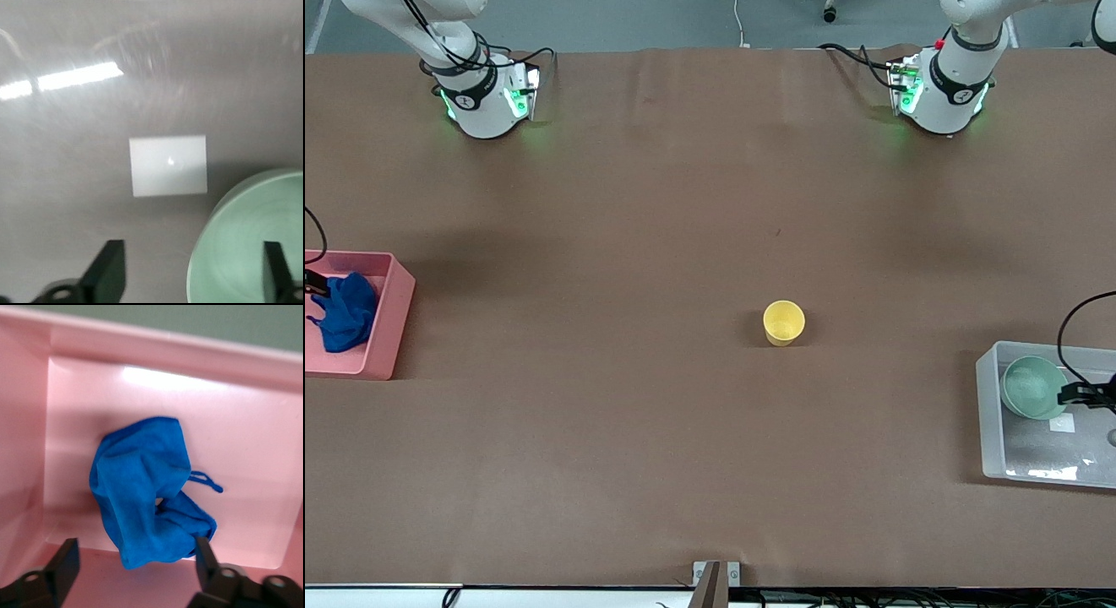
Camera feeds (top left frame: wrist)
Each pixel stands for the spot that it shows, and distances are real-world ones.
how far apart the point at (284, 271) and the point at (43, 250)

about 16.9 cm

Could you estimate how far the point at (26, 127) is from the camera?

about 23.5 cm

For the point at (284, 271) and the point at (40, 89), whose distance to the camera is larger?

the point at (40, 89)

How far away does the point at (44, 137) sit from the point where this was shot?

about 23.6 cm

